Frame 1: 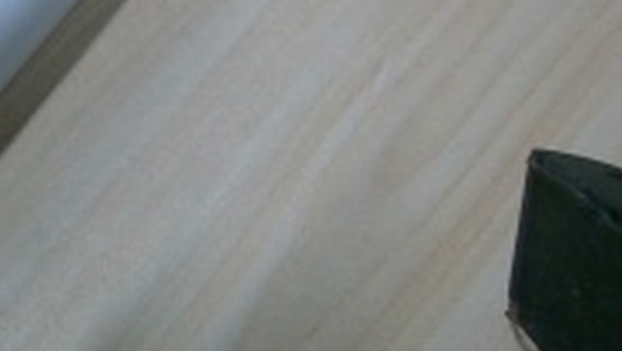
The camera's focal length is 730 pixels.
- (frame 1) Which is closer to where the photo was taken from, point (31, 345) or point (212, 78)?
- point (31, 345)
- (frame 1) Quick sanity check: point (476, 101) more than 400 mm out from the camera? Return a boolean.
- false
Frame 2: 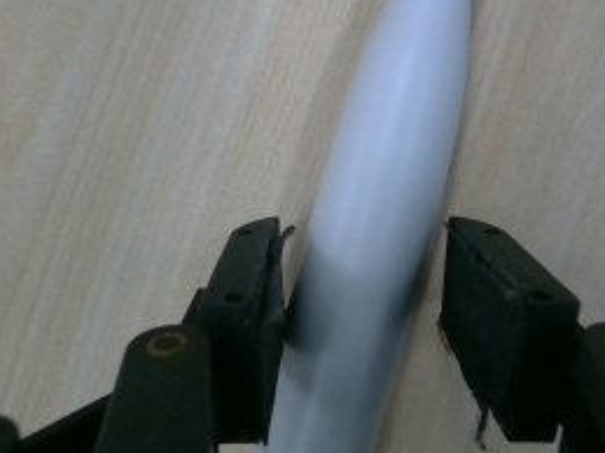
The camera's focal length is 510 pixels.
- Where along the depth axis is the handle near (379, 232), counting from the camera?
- approximately 96 mm
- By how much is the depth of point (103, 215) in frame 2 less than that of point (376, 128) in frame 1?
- 27 mm
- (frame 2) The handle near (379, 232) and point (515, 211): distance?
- approximately 37 mm
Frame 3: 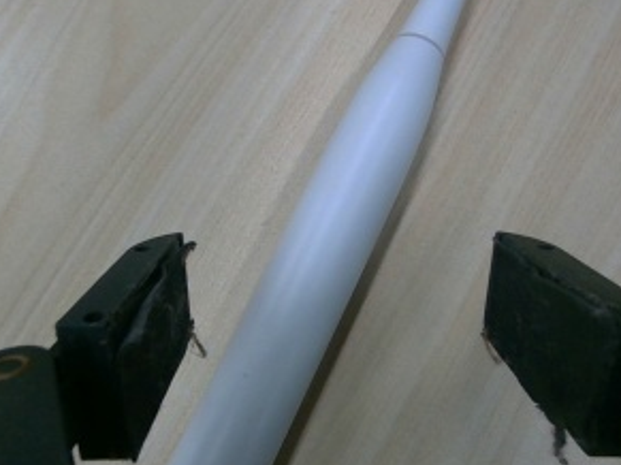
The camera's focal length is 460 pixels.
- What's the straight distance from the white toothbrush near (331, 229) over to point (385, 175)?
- approximately 22 mm
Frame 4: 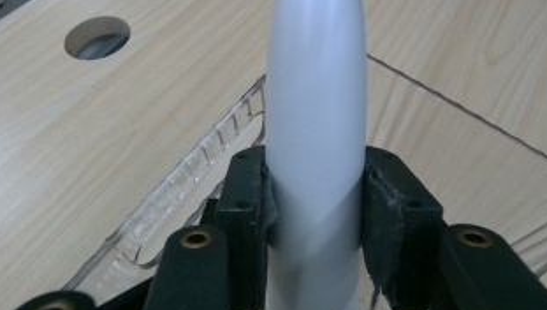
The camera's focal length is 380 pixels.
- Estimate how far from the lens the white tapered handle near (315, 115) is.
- approximately 85 mm
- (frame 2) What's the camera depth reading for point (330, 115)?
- approximately 117 mm
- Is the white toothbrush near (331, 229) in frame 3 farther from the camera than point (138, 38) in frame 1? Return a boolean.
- false
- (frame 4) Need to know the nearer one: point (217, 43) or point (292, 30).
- point (292, 30)
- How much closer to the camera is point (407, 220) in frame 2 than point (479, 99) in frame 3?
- 50 mm
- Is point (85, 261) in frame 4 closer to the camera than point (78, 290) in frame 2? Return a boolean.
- false
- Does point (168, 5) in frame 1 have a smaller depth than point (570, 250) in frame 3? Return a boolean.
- false
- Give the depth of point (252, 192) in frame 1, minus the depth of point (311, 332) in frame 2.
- 45 mm
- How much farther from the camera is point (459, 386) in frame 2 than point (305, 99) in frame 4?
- 31 mm
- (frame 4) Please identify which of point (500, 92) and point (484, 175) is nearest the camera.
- point (484, 175)
